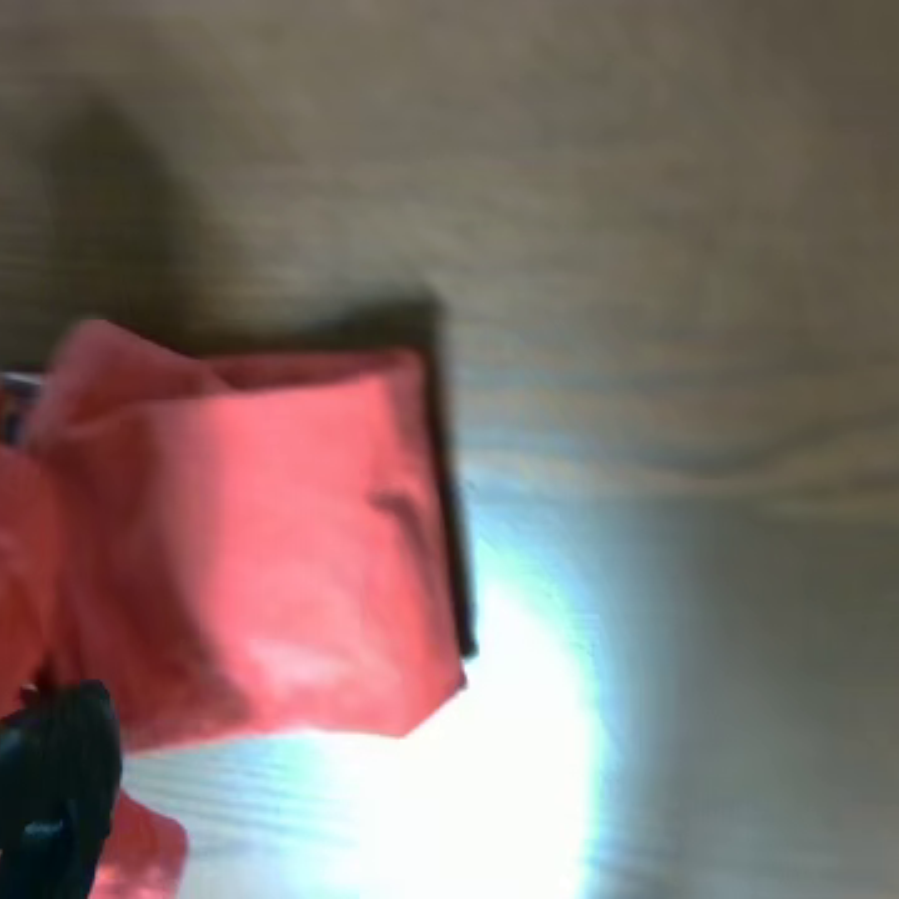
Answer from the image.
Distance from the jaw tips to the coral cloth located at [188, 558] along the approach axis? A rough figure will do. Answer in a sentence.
Projected onto the approach axis, the distance from the fingertips to the coral cloth located at [188, 558] comes to 19 centimetres.
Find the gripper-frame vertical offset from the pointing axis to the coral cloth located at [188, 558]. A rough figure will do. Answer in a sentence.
For the arm to point straight at the coral cloth located at [188, 558], its up/down shift in the tool frame is 9 centimetres down.
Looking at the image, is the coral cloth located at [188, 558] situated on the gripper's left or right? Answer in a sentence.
The coral cloth located at [188, 558] lies to the gripper's left.
